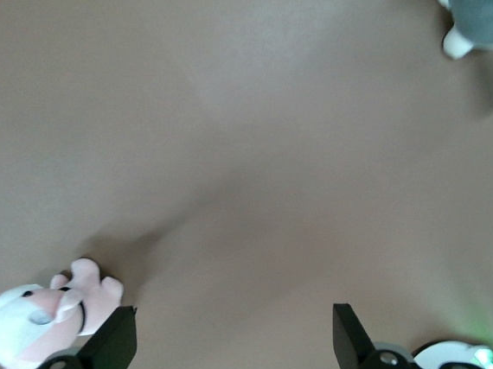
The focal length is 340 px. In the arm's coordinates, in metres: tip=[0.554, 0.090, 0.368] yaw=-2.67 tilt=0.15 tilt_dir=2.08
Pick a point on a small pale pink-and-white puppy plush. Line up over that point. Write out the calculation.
Small pale pink-and-white puppy plush: at (34, 321)
Going straight down, the gripper lands at: (245, 163)
Error right in the picture ≈ -0.264 m
Error up in the picture ≈ -0.166 m
Picture right, in the arm's axes = (cos(yaw), sin(yaw)) = (cos(-2.67), sin(-2.67)) = (-0.891, -0.454)
Picture up, in the arm's axes = (-sin(yaw), cos(yaw)) = (0.454, -0.891)
Move = error right × picture right + error up × picture up = -0.264 × (-0.891, -0.454) + (-0.166) × (0.454, -0.891) = (0.160, 0.268) m
Target = tip + move = (0.554, 0.090) + (0.160, 0.268) = (0.714, 0.358) m
Distance to move = √(0.160² + 0.268²) = 0.312 m
Already lined up (within 0.02 m)? 0.312 ≥ 0.02, so no
